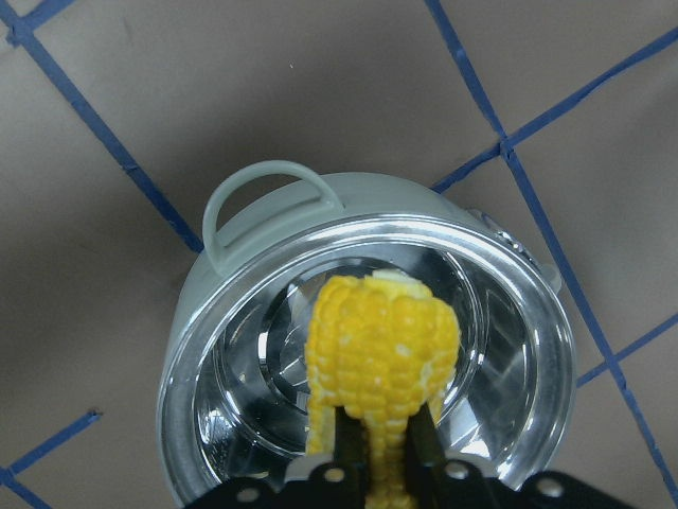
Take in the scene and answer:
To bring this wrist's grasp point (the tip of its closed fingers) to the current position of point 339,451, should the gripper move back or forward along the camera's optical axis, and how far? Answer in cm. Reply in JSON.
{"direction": "back", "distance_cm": 3.4}

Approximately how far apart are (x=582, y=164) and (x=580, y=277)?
0.323 ft

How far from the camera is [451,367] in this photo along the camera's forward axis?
0.151m

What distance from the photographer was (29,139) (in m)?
0.325

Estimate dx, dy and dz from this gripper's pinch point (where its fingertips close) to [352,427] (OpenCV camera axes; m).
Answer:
(-0.010, -0.009, -0.023)

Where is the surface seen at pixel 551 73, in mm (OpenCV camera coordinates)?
(158, -138, 371)

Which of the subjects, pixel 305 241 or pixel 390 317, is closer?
pixel 390 317

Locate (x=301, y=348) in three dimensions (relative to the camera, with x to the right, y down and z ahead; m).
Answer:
(-0.030, 0.067, 0.358)

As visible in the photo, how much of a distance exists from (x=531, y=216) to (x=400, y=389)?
1.013 feet

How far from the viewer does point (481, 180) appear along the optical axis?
0.387 m

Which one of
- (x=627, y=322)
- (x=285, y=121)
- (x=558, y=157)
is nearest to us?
(x=285, y=121)

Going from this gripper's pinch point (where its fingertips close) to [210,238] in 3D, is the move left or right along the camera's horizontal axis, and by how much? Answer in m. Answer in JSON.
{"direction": "left", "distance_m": 0.077}

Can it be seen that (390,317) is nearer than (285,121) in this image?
Yes

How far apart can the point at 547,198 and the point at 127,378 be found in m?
0.365

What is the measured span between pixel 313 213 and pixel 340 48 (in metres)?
0.155

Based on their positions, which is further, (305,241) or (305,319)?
(305,319)

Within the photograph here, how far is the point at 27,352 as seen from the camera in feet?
1.199

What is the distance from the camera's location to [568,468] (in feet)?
1.620

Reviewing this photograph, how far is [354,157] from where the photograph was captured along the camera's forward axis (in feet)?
1.198

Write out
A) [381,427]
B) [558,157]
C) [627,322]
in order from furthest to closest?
[627,322]
[558,157]
[381,427]

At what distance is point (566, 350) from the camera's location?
28.8cm

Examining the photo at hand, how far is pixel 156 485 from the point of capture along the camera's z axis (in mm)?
418

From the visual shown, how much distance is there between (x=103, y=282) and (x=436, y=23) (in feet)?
0.997

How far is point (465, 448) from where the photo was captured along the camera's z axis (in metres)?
0.347

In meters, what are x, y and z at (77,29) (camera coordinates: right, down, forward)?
(-0.168, -0.144, 0.311)

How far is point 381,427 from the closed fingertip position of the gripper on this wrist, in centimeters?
2.4

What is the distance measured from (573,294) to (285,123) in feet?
0.946
